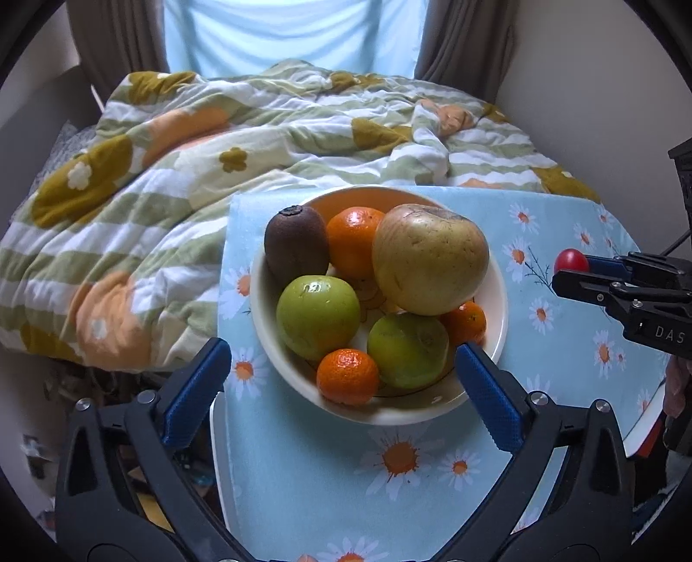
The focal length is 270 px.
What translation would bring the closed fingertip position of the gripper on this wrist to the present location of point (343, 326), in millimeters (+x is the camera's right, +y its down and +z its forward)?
(0, 1, 24)

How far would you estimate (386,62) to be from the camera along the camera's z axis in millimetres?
1143

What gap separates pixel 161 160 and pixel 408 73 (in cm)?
137.6

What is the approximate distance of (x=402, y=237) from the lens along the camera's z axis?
0.132m

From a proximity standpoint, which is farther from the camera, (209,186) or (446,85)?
(446,85)

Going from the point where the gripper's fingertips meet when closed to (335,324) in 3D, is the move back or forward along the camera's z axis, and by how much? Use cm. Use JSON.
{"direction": "forward", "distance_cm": 2.2}

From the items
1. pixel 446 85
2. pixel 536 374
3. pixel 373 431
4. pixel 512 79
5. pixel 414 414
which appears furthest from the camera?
pixel 446 85

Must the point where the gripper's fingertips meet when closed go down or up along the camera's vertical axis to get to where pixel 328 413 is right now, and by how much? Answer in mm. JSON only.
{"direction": "down", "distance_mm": 71}

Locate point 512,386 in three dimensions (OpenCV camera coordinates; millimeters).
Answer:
(58, 42, 71)

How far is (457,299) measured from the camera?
0.133 m

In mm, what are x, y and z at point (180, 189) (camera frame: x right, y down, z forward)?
(-353, -163, 481)

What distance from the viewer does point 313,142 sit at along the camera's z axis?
60.3 centimetres

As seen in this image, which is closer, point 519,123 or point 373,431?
point 373,431

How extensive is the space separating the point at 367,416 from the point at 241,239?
0.189m

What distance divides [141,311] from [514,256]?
0.570 metres

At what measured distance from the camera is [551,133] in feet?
2.610

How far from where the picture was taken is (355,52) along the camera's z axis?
1.069 metres

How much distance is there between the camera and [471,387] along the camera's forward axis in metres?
0.089

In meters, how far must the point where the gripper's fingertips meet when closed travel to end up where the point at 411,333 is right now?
0.045

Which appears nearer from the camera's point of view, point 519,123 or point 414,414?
point 414,414

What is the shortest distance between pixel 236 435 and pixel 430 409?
134 millimetres

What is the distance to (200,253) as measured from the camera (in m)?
0.391

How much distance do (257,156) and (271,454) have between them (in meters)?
0.580

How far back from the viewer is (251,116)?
0.659m

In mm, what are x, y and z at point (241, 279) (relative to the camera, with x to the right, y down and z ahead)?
(-89, 12, 219)

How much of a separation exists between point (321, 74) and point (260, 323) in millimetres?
1064

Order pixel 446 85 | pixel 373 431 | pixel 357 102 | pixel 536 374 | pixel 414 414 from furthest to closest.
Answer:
pixel 446 85 > pixel 357 102 > pixel 536 374 > pixel 373 431 > pixel 414 414
